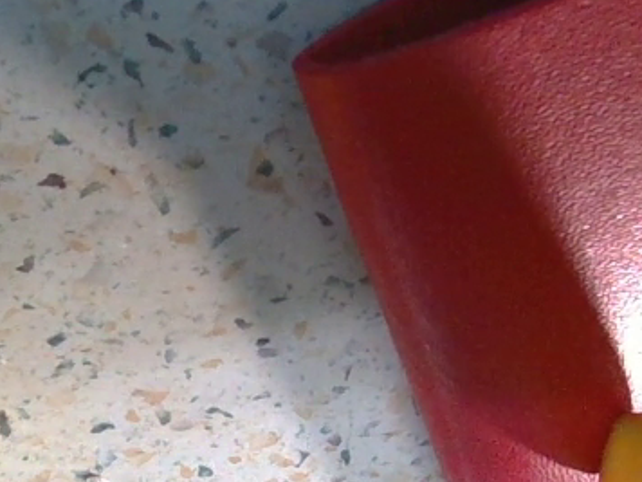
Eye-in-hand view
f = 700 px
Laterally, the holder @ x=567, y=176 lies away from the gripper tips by 3.1 cm to the right.
